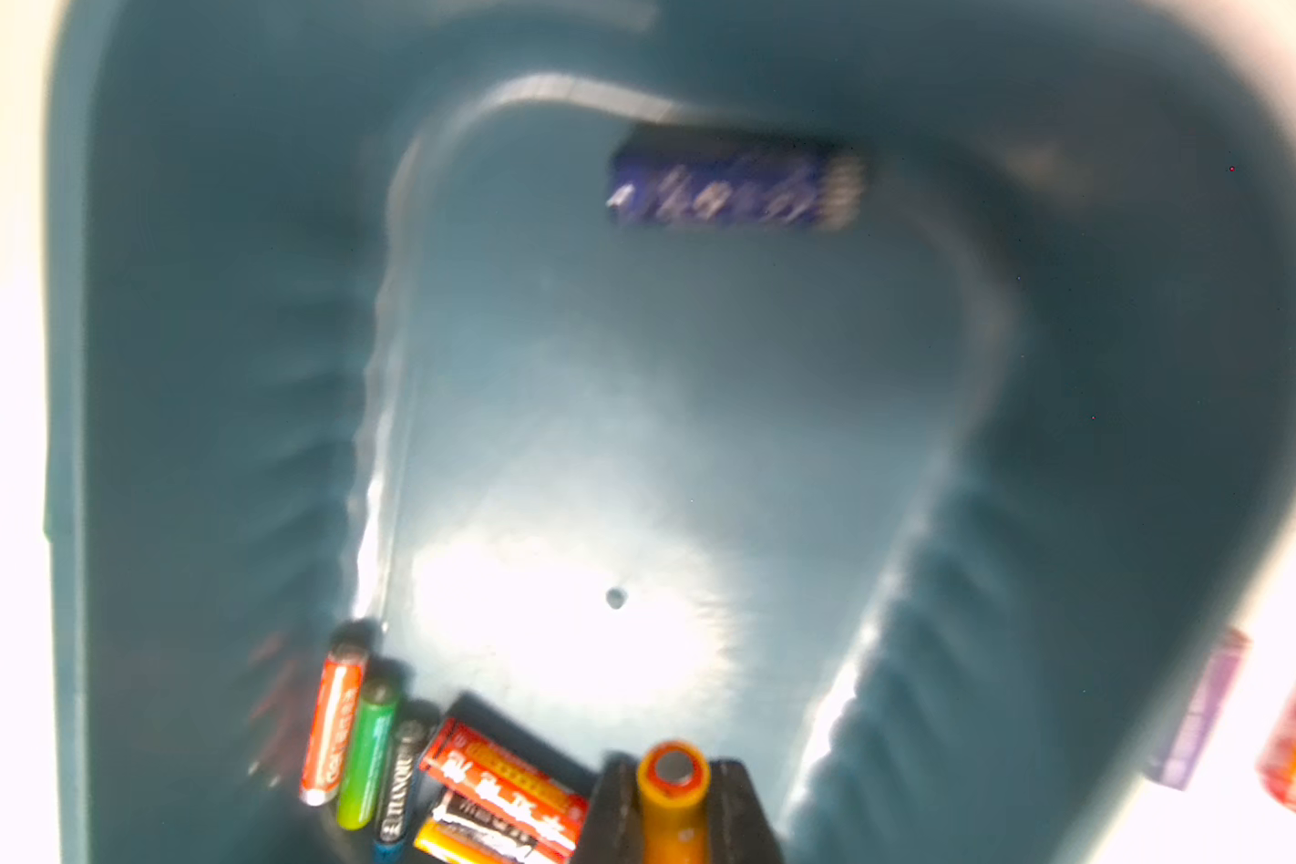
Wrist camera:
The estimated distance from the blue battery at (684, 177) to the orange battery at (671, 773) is 101 mm.
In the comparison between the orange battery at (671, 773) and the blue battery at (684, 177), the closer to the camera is the orange battery.
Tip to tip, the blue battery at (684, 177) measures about 52 mm.
